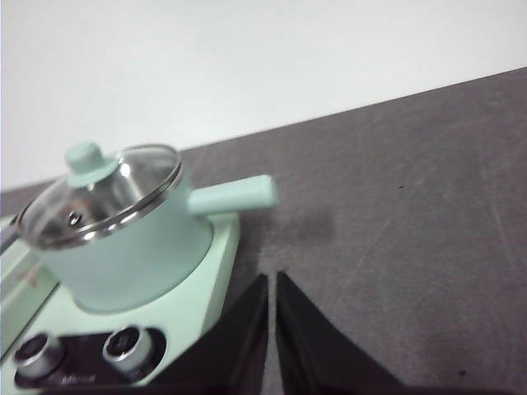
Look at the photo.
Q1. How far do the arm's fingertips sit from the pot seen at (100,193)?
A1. about 0.248 metres

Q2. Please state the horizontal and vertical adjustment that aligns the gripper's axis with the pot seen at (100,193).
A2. left: 0.147 metres and down: 0.042 metres

